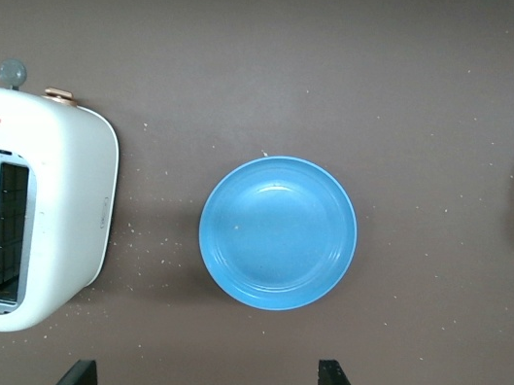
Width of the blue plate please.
Somewhere near 19.8cm.
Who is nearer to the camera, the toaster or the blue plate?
The toaster sits closer.
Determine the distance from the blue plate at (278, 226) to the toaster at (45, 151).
Estimated: 28.7cm.
